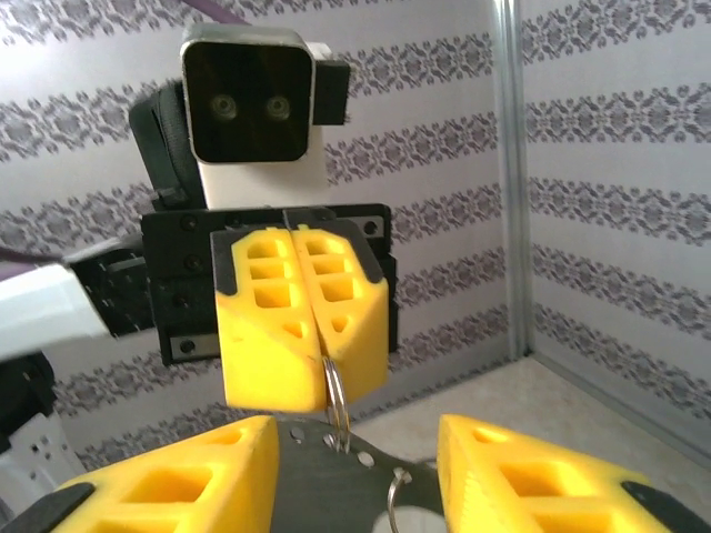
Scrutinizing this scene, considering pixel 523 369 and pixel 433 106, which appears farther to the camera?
pixel 523 369

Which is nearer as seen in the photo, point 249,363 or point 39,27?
point 249,363

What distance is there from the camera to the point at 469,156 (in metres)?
0.830

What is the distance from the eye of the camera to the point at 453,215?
2.803 feet

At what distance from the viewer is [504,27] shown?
765mm

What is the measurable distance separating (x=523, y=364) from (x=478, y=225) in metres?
0.307

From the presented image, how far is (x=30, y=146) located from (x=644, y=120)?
85.5cm

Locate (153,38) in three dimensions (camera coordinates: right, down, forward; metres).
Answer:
(-0.286, -0.330, 0.612)

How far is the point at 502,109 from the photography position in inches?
32.08

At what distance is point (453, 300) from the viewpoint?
2.988 feet

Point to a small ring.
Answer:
(334, 391)

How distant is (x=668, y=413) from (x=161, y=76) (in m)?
0.939

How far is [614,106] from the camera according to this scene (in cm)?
63.8

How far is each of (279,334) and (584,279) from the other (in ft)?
2.638

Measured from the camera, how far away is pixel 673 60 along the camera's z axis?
0.548 metres

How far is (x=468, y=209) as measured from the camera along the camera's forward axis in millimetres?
861

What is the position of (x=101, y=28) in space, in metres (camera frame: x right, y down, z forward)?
(-0.346, -0.331, 0.589)

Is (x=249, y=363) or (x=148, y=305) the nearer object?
(x=249, y=363)
